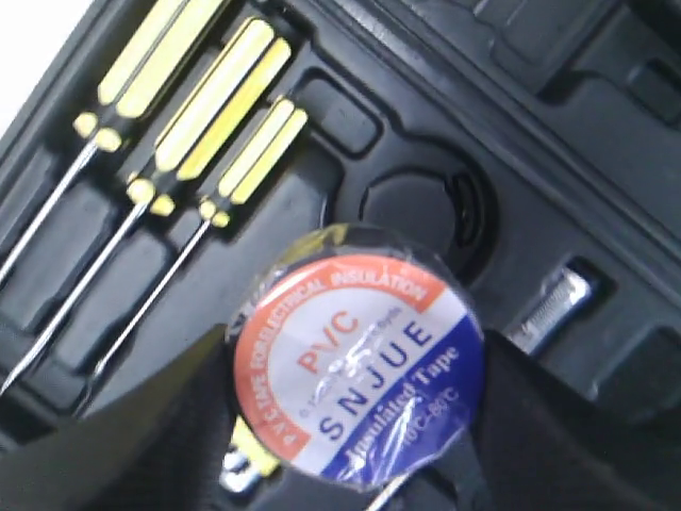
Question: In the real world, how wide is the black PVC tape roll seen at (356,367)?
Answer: 0.052 m

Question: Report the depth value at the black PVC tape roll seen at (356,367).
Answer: 0.107 m

